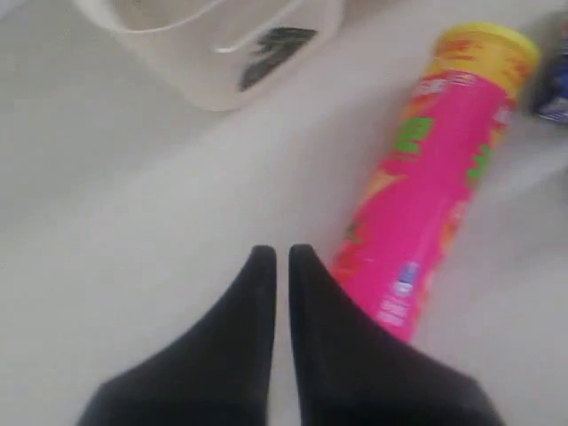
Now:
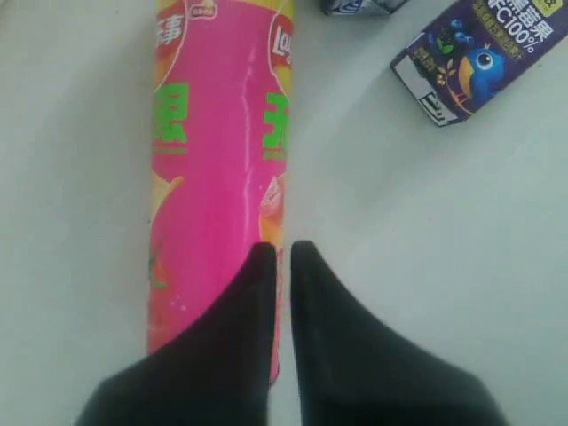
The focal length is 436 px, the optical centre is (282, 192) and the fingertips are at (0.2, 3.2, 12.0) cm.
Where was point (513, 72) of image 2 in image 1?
out of view
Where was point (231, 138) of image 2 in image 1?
[448, 162]
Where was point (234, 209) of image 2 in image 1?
[430, 209]
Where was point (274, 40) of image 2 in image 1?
[496, 112]
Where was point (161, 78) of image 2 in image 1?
[412, 113]
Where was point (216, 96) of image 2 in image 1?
[448, 132]
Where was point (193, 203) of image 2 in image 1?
[403, 195]
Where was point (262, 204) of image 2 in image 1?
[449, 214]
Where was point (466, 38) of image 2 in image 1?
out of view
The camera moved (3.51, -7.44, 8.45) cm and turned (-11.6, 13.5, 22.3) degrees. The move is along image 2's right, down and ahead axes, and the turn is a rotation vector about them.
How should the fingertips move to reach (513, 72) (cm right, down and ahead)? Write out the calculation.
In image 1: out of view, so can't triangulate
Estimated depth ≈ 22.9 cm
Right of the camera = (x - centre x) · depth / focal length = (513 - 282) · 22.9 / 436 = 12.1 cm
Down from the camera = (y - centre y) · depth / focal length = (72 - 192) · 22.9 / 436 = -6.3 cm
Offset = (right, down, depth) - fingertips = (12.1, -6.3, 22.9) - (0.2, 3.2, 12.0) = (11.9, -9.5, 10.9) cm
Would the fingertips close on that exact spot? no
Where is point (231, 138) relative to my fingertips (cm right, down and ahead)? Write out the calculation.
In image 1: (448, 162)
Lens distortion: small
With the camera's turn undone = (448, 162) rotated by (11.6, -13.5, -22.3) degrees = (305, 35)
Parallax in y = 35 - 138 = -103 px
Pixels from centre = 35 - 192 = -157 px
Depth = (focal length · move down - pixels from centre · move ahead) / parallax = (436 · (-7.44) - (-157) · 8.45) / (-103) = (-3243.84 - (-1326.65)) / (-103) = -1917.19 / (-103) = 18.6 cm
Right of the camera = (x - centre x) · depth / focal length = (231 - 282) · 18.6 / 436 = -2.2 cm
Down from the camera = (y - centre y) · depth / focal length = (138 - 192) · 18.6 / 436 = -2.3 cm
Offset = (right, down, depth) - fingertips = (-2.2, -2.3, 18.6) - (0.2, 3.2, 12.0) = (-2.4, -5.5, 6.6) cm
Would the fingertips close on that exact spot? no
